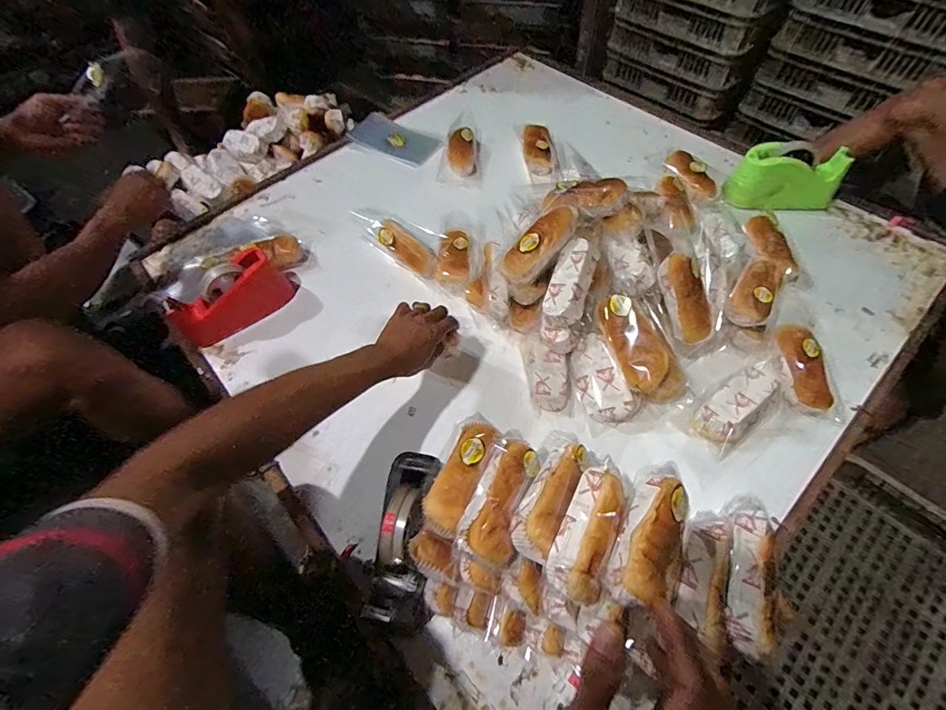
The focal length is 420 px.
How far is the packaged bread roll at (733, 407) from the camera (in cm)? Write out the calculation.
Edge pixels: (770, 359), (700, 438)
Physical span ≈ 15.9 cm
Span in pixels = sqrt((770 - 700)^2 + (438 - 359)^2) = 106 px
Distance = focal length * physical span / span in pixels = 420 * 15.9 / 106 = 63.0 cm
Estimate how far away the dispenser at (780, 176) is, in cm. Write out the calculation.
Edge pixels: (726, 179), (843, 179)
Physical span ≈ 23.8 cm
Span in pixels = 843 - 726 = 117 px
Distance = focal length * physical span / span in pixels = 420 * 23.8 / 117 = 85.4 cm
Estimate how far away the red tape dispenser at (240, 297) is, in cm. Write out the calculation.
Edge pixels: (188, 341), (275, 266)
Physical span ≈ 21.5 cm
Span in pixels = sqrt((275 - 188)^2 + (341 - 266)^2) = 115 px
Distance = focal length * physical span / span in pixels = 420 * 21.5 / 115 = 78.5 cm
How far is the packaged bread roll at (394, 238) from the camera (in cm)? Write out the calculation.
Edge pixels: (352, 212), (436, 260)
Physical span ≈ 19.4 cm
Span in pixels = sqrt((436 - 352)^2 + (260 - 212)^2) = 97 px
Distance = focal length * physical span / span in pixels = 420 * 19.4 / 97 = 84.0 cm
